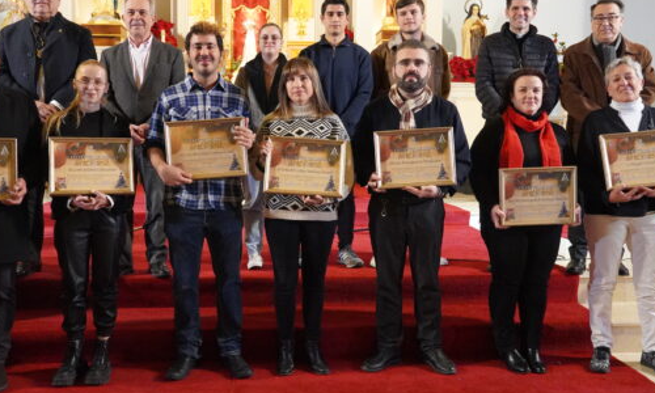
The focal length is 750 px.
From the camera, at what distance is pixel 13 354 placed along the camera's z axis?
418cm

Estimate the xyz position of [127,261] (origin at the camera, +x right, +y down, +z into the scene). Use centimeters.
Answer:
(-126, 41, 471)

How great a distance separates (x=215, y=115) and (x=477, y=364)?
2023mm

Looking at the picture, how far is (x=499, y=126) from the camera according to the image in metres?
4.12

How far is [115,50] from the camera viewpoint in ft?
15.2

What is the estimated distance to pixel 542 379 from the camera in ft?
13.4

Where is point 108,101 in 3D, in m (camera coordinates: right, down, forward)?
(-1.32, -0.57, 4.47)

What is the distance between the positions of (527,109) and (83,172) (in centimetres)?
231

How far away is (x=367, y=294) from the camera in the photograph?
4.80 m

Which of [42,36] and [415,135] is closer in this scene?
[415,135]

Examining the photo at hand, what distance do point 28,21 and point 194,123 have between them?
5.24 feet

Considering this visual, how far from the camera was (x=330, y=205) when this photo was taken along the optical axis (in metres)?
3.88

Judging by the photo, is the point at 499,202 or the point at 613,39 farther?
the point at 613,39

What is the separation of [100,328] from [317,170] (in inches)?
54.6

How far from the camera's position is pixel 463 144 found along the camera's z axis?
4046 mm

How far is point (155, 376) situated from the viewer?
4.01 metres

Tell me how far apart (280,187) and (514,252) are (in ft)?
4.33

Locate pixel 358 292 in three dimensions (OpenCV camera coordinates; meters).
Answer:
(0.19, 0.61, 4.79)

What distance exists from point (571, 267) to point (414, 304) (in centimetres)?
129

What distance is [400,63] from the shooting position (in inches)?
154

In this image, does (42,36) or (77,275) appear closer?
(77,275)
